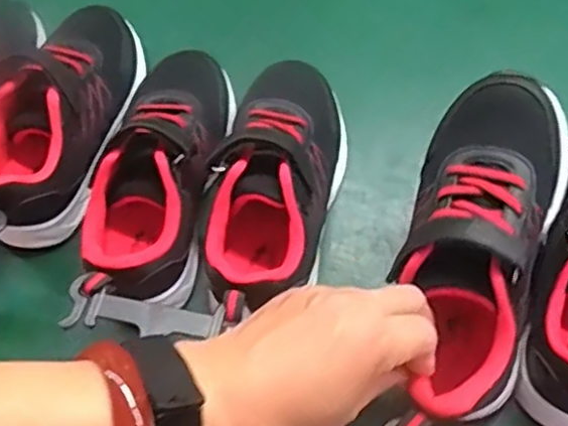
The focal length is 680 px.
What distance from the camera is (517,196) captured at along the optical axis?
0.363 m

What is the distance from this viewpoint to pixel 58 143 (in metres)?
0.450

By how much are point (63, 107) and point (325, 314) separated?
9.62 inches

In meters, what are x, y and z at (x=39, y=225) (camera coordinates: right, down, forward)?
(-0.165, 0.008, 0.460)

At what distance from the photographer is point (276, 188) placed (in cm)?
41.3

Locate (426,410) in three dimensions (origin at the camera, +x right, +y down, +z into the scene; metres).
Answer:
(0.072, 0.099, 0.348)

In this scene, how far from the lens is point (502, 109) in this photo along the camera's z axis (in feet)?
1.264

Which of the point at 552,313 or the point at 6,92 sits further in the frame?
the point at 6,92

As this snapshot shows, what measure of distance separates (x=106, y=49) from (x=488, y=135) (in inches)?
11.43

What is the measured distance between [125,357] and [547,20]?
479 mm

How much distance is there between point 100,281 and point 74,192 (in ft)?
0.325

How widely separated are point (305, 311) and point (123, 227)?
18.1cm

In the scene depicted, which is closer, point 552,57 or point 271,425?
point 271,425

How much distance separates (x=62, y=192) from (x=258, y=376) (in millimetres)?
222

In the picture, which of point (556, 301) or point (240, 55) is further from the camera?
point (240, 55)

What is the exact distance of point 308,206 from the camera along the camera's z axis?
0.416 metres

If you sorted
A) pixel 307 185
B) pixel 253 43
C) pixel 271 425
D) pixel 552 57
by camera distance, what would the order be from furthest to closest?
pixel 253 43, pixel 552 57, pixel 307 185, pixel 271 425

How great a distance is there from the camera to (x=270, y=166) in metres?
0.421

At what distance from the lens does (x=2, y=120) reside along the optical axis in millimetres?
461

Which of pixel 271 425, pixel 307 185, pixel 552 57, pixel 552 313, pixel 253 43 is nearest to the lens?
pixel 271 425

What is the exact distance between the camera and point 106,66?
498 mm

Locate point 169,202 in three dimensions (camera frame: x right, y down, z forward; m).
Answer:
(-0.071, -0.006, 0.420)

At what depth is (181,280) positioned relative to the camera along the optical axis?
0.440m
